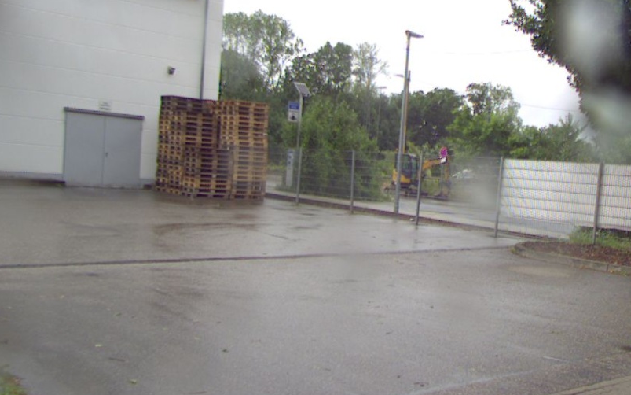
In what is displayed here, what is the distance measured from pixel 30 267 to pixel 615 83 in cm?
948

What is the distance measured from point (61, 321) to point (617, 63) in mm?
9745

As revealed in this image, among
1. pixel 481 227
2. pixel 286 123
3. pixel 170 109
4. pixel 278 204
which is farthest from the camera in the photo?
pixel 286 123

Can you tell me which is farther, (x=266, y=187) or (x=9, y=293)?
(x=266, y=187)

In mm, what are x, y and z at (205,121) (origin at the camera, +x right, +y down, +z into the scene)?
(-3320, -2219, 24207)

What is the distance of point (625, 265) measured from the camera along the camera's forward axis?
12296 millimetres

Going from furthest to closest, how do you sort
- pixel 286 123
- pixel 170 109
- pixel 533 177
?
pixel 286 123 → pixel 170 109 → pixel 533 177

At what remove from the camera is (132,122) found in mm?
25301

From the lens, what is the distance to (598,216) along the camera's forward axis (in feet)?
50.3

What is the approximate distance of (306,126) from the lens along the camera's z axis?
29.4 meters

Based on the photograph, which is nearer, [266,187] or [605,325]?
[605,325]

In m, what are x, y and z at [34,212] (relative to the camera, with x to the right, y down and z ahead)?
(-5.26, 0.30, 15.10)

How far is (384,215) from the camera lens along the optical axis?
69.1 ft

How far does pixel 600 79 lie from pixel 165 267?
7947 millimetres

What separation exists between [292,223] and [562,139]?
2693cm

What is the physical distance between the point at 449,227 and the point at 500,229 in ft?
4.14

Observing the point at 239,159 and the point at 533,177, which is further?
the point at 239,159

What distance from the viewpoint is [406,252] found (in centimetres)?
1341

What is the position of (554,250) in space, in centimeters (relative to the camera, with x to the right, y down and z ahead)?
(421, 89, 1347)

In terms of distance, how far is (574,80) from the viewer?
13951mm

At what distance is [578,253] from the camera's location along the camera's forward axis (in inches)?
523

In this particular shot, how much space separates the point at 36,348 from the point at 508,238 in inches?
505

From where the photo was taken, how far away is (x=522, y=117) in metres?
43.4
